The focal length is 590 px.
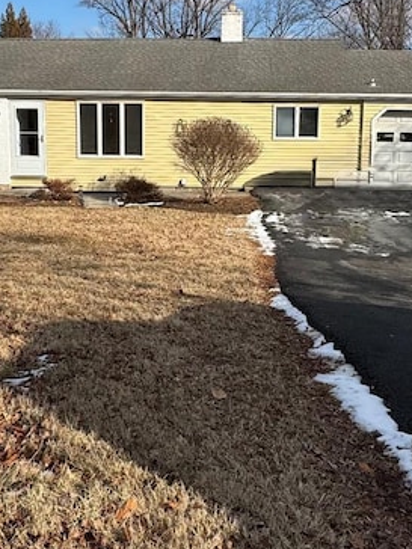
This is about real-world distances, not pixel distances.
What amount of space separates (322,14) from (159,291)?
2879cm

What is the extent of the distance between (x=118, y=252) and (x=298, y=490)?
5.42 m

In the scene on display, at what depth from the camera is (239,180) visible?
15.5 m

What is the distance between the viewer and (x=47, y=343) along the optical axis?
15.6 feet

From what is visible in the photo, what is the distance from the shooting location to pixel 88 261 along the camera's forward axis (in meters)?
7.48

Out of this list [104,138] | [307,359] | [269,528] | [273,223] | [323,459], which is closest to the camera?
[269,528]

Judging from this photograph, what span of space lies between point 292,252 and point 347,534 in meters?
6.37

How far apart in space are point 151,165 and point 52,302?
10.1 m

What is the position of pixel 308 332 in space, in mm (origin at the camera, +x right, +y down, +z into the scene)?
(911, 479, 5494)

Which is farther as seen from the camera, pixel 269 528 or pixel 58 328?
pixel 58 328

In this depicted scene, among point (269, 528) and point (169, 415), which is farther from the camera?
point (169, 415)

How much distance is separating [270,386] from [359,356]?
1.06 m

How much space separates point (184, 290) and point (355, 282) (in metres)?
2.24

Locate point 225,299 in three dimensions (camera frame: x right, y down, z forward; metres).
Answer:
(0.20, 0.22, 6.25)

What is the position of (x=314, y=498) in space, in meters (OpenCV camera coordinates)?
(0.50, 1.02, 3.01)

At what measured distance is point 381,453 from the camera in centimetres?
353

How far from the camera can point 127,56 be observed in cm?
1658

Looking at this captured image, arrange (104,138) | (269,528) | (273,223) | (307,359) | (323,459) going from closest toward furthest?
(269,528) < (323,459) < (307,359) < (273,223) < (104,138)

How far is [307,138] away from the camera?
15481mm

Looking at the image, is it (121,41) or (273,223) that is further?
(121,41)

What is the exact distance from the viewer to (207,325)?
17.7 feet

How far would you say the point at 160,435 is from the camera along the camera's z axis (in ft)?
11.4

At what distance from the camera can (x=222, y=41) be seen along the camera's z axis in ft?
58.5
